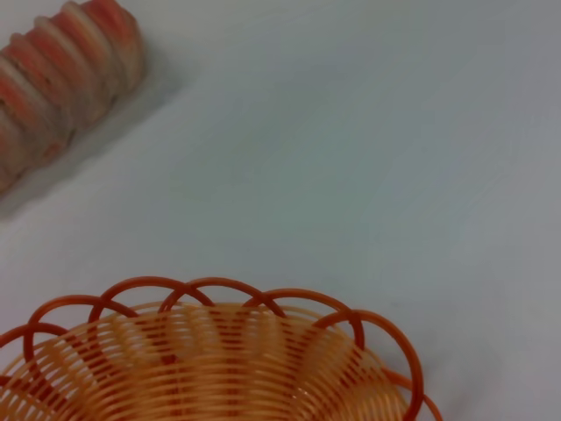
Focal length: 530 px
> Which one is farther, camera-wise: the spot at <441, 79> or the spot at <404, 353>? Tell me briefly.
The farther one is the spot at <441, 79>.
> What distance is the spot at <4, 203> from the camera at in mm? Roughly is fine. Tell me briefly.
Roughly 281 millimetres from the viewpoint.
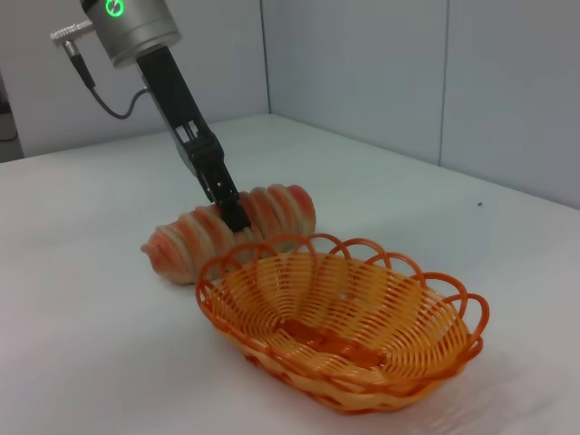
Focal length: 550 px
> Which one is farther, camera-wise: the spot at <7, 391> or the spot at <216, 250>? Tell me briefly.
The farther one is the spot at <216, 250>.
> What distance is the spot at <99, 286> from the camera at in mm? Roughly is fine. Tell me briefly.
Roughly 439 millimetres from the viewpoint.
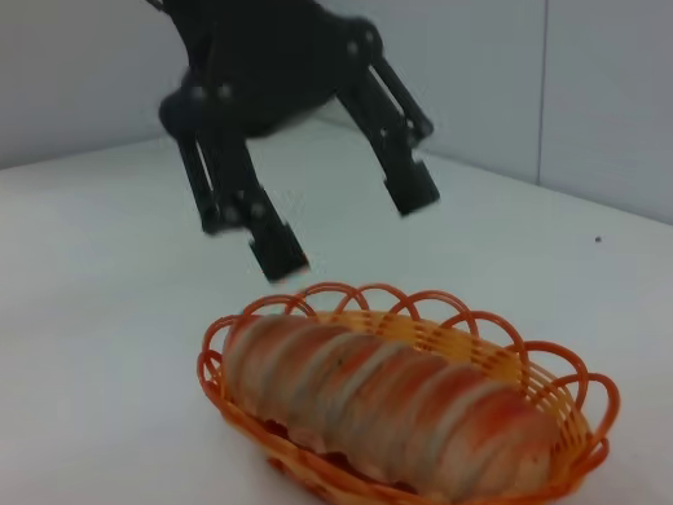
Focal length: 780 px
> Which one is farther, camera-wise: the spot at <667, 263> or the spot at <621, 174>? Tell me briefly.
The farther one is the spot at <621, 174>.
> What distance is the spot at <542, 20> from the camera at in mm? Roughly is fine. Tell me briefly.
Roughly 613 millimetres from the viewpoint.
